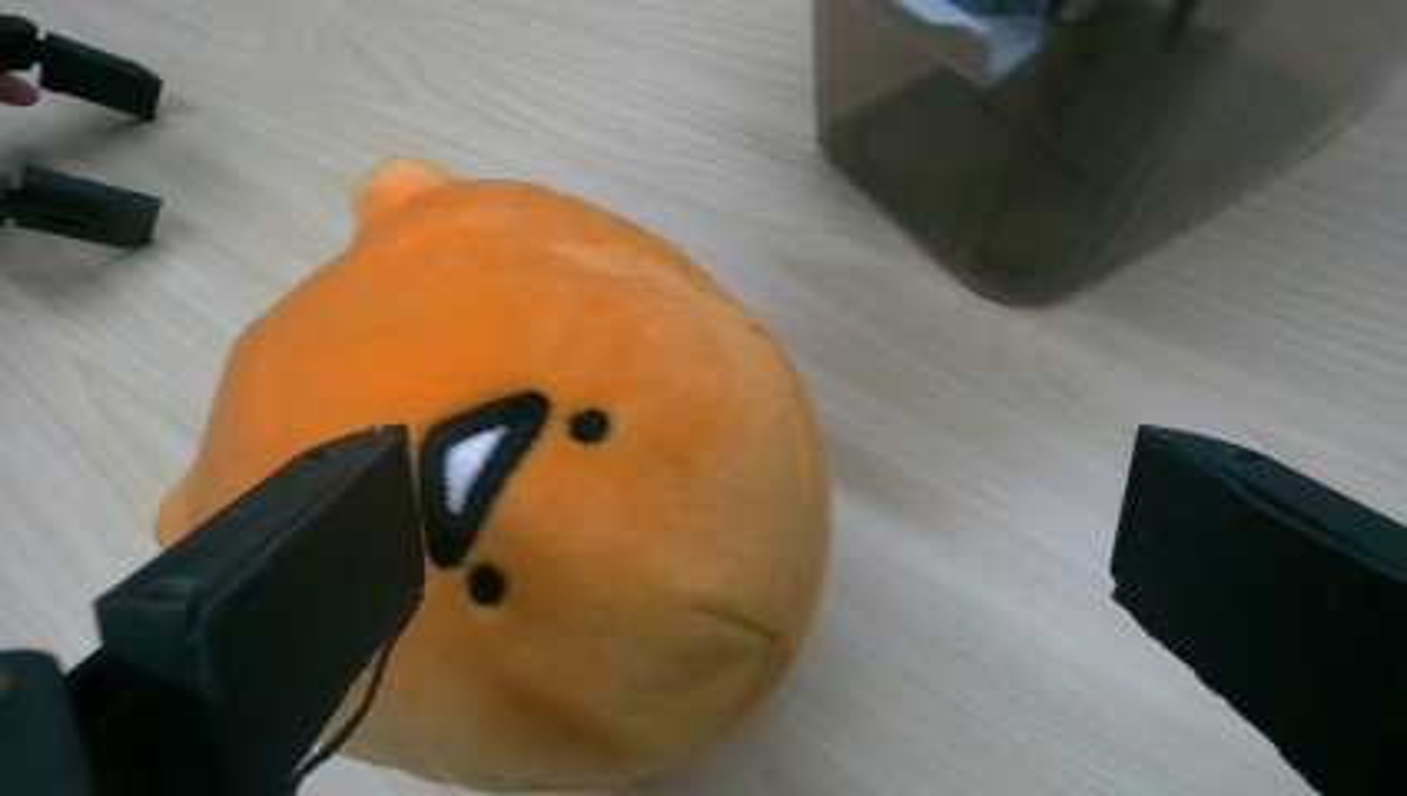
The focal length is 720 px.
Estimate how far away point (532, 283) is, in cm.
12.3
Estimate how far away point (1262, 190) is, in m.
0.27
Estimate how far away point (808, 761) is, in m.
0.18
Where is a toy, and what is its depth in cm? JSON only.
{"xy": [509, 326], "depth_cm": 11.6}
